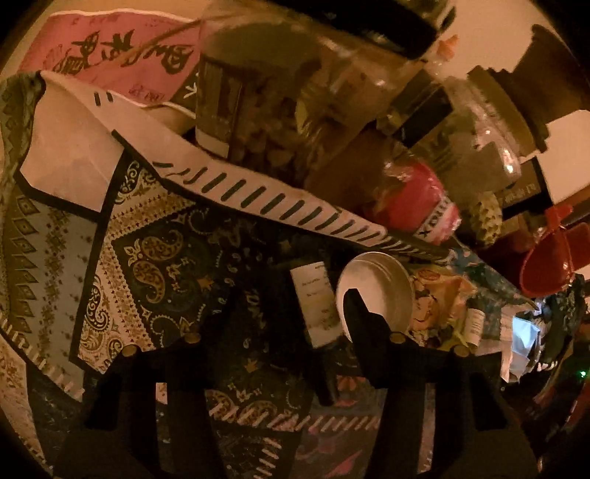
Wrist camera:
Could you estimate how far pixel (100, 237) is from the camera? 3.9in
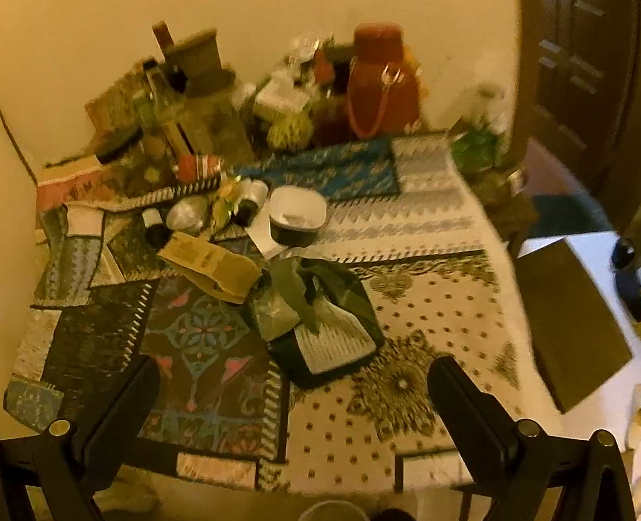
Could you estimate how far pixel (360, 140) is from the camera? 16.7in
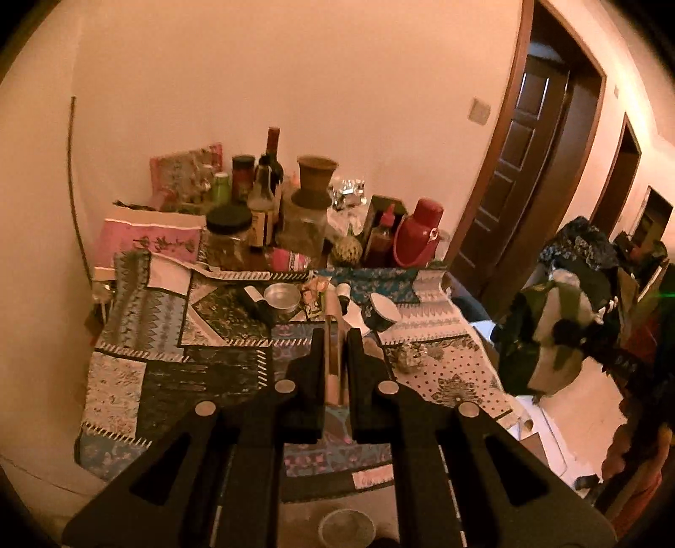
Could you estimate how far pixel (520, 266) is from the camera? 56.8in
